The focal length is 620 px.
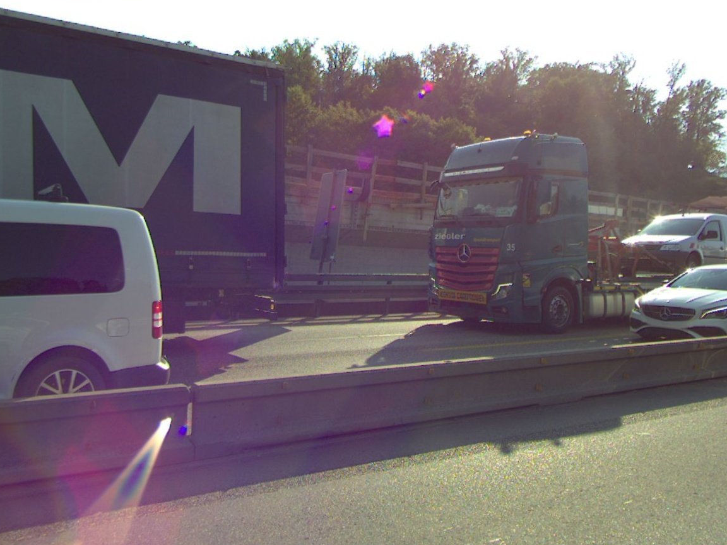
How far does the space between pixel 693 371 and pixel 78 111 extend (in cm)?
825

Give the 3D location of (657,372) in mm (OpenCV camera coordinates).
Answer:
(3436, 1131, 7788)

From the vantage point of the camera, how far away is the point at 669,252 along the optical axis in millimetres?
16005

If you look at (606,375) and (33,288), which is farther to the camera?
(606,375)

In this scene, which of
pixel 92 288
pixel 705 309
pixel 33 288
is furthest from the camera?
pixel 705 309

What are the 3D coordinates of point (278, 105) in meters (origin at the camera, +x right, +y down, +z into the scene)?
(-1.25, -2.36, 9.00)

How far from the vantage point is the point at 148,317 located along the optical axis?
195 inches

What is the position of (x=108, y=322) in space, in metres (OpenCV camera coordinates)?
(-2.01, 0.39, 4.73)

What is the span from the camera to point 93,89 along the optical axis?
7.37 m

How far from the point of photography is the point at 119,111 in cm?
757

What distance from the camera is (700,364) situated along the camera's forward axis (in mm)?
8371

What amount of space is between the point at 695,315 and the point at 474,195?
5.04 meters

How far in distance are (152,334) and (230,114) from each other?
4374 mm

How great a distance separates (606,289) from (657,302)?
1.82 metres

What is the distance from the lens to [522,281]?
477 inches

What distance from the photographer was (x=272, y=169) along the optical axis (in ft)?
29.2

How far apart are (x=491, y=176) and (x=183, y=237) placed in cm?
832

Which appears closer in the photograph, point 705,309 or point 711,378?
point 711,378

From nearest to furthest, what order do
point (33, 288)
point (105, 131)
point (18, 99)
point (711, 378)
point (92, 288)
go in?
point (33, 288) < point (92, 288) < point (18, 99) < point (105, 131) < point (711, 378)

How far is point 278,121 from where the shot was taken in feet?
29.3

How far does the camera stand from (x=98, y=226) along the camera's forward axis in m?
4.84

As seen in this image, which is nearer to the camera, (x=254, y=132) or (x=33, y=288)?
(x=33, y=288)

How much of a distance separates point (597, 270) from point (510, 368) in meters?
8.14
